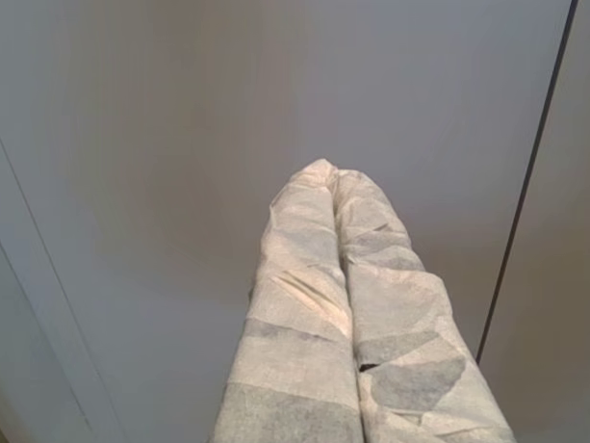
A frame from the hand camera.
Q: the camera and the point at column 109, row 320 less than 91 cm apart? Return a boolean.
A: True
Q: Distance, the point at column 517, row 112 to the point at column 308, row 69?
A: Straight line: 15.3 cm.
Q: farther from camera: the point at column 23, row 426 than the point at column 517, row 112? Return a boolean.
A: True
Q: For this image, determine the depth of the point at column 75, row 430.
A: Approximately 77.7 cm.
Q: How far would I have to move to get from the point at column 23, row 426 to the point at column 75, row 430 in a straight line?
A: The distance is about 8.8 cm.
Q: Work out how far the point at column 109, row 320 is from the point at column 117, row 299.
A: About 3.9 cm apart.
